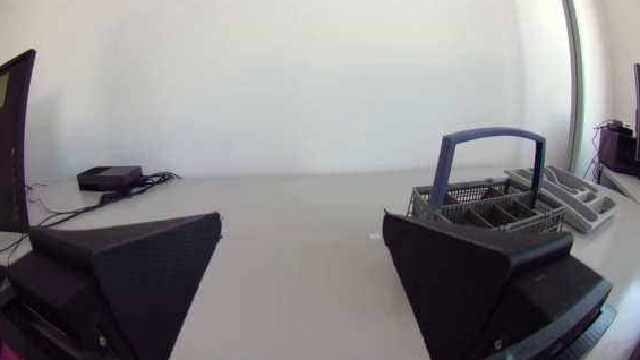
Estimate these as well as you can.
less depth (the surface at 443,146 vs the surface at 107,39): the surface at 443,146
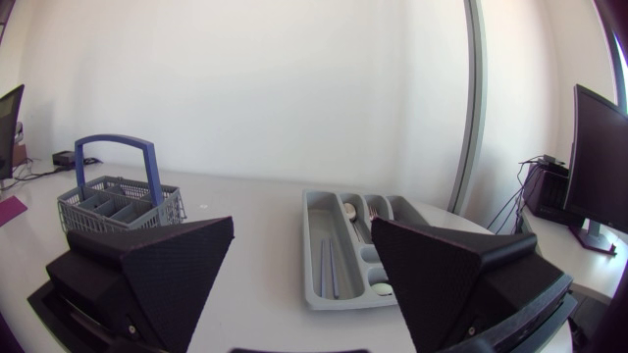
less depth (the surface at 248,254 vs the surface at 208,112): the surface at 248,254
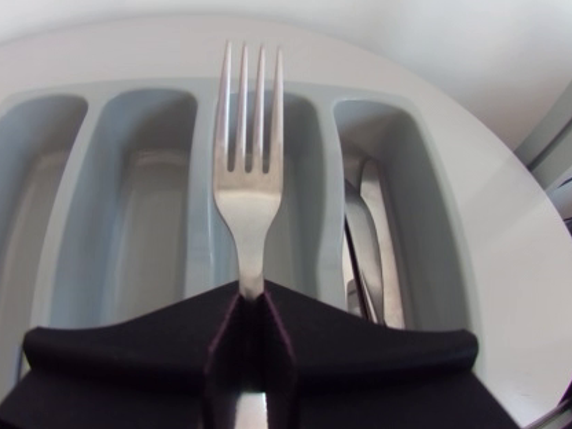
less depth (the surface at 455,15 vs the organizer at 21,220): the organizer at 21,220
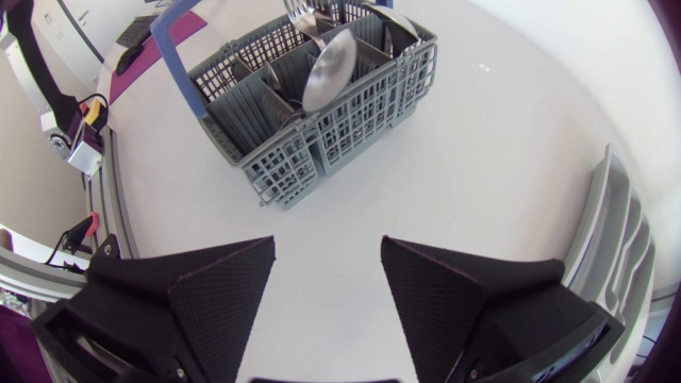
less depth (the basket at 318,134 vs the surface at 362,284): the basket at 318,134
